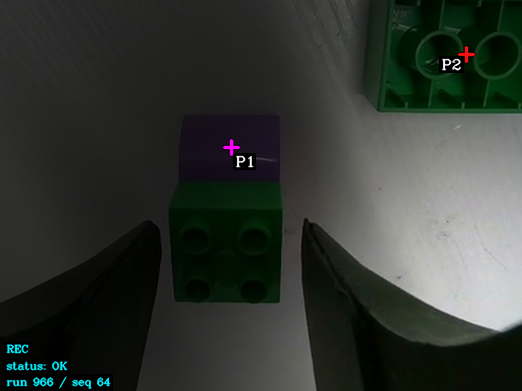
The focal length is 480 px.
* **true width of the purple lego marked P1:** 0.032 meters
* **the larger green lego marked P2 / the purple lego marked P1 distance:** 0.072 meters
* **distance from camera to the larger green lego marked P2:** 0.132 meters
